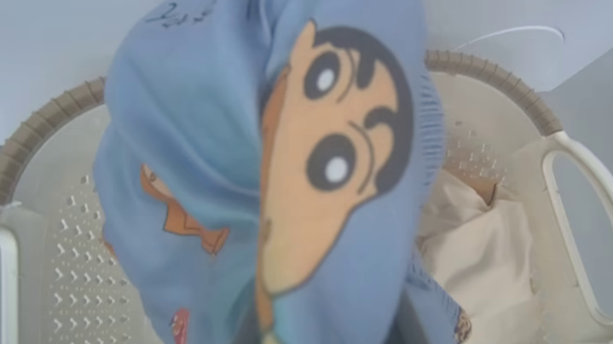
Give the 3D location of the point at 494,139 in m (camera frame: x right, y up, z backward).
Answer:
(0.127, 0.022, -0.273)

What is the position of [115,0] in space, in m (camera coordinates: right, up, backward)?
(-0.085, 0.077, -0.190)

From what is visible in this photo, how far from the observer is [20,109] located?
0.265 meters

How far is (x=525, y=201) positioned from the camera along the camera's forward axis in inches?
10.45

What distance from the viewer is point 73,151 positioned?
22.6 centimetres

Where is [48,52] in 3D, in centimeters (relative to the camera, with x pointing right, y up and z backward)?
(-13.0, 6.1, -21.9)

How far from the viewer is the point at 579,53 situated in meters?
0.300

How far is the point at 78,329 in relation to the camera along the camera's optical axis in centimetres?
21.7

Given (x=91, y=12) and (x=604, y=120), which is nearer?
(x=91, y=12)

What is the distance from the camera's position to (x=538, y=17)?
24.7 centimetres

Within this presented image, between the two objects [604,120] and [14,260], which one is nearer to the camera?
[14,260]

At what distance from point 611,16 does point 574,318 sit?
0.198 meters

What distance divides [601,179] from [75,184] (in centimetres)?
28.0

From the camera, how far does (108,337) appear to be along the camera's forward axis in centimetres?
23.8

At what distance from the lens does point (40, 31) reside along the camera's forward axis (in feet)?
0.668

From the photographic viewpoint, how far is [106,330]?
0.774 ft

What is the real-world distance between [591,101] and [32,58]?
1.549 ft

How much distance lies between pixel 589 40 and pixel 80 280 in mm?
362

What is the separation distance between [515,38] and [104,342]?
0.308 m

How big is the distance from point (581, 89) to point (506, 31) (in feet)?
0.723
